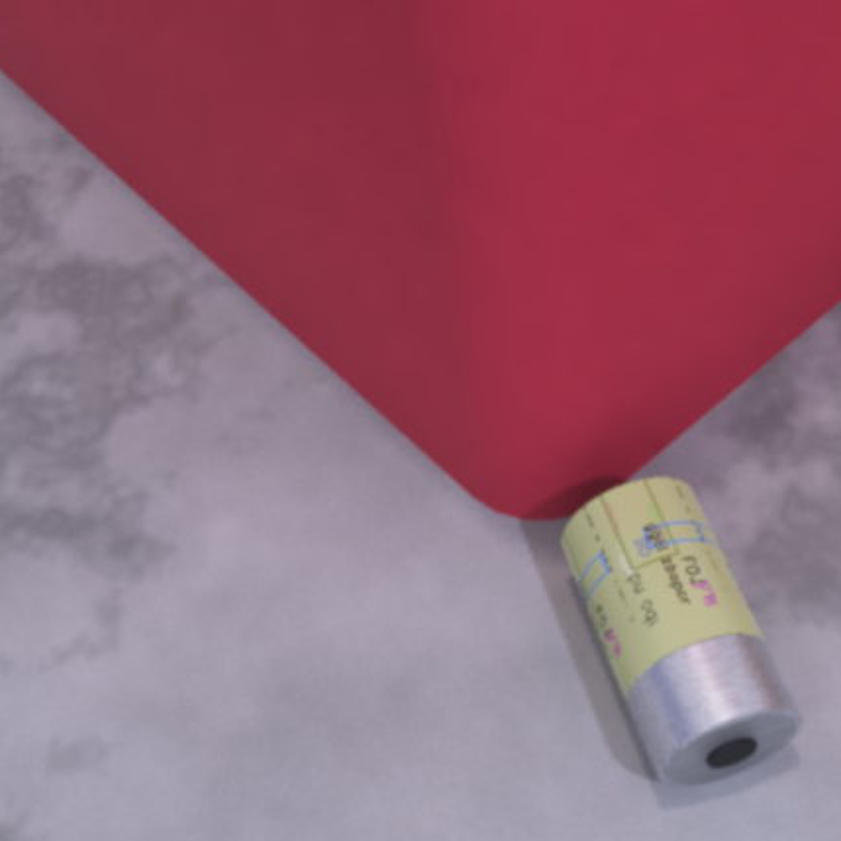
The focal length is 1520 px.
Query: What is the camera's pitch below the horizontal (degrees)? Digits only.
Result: 55
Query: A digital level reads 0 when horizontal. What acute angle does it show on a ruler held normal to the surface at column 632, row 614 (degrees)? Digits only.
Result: 50
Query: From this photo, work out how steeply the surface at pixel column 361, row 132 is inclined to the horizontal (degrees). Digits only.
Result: 90
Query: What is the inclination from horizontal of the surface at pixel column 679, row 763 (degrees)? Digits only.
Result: 89
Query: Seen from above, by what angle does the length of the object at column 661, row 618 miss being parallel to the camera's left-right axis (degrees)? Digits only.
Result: 73
